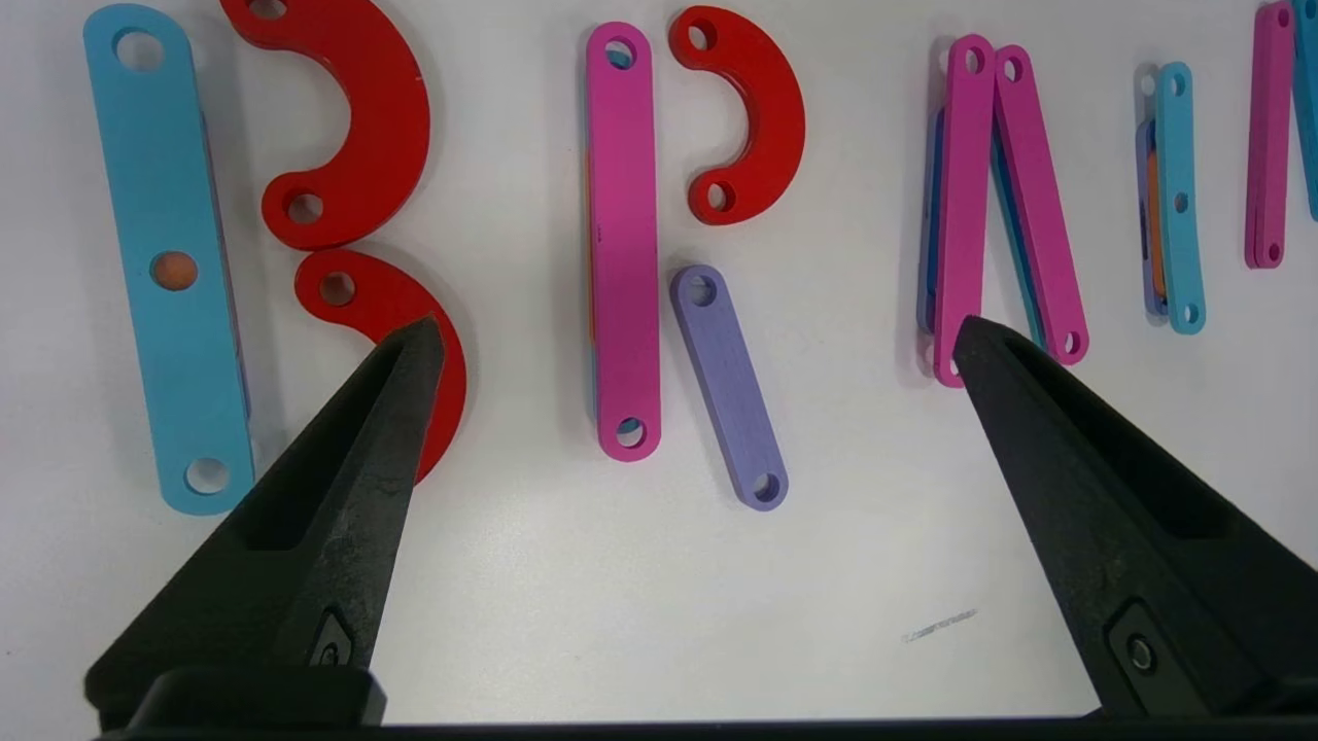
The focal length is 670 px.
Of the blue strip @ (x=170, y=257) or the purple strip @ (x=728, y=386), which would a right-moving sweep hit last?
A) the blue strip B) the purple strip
B) the purple strip
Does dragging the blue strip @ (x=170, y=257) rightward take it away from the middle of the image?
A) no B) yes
A) no
